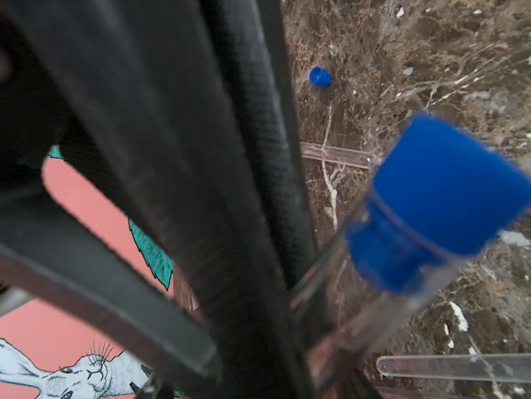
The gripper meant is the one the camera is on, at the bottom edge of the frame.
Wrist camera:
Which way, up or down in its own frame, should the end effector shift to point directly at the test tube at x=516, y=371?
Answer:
The gripper should go down.
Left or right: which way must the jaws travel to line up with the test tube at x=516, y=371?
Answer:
Right, as far as I can tell.
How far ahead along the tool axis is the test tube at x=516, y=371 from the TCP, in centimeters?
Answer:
Approximately 7 cm.
